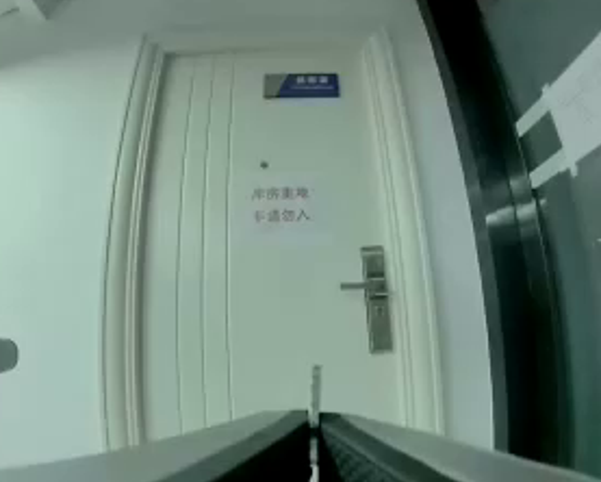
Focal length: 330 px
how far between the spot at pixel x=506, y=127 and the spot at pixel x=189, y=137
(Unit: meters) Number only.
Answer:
1.109
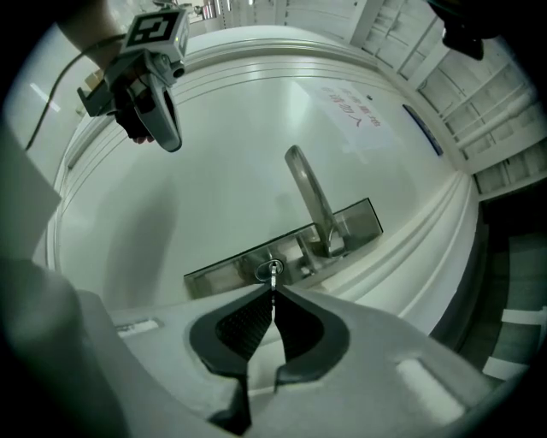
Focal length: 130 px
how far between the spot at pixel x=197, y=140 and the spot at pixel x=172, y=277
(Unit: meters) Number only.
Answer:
0.254
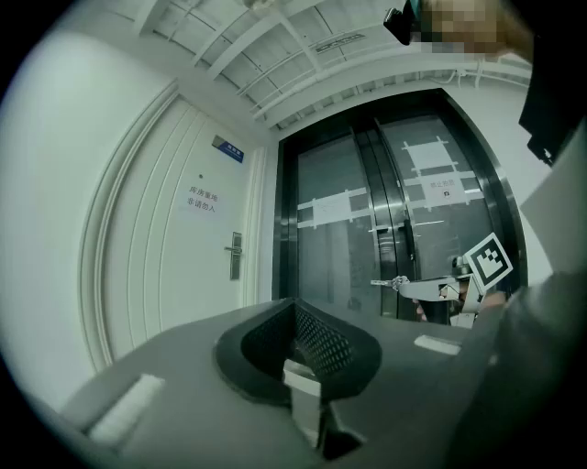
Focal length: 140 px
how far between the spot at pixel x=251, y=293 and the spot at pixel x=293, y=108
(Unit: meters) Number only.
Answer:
1.826
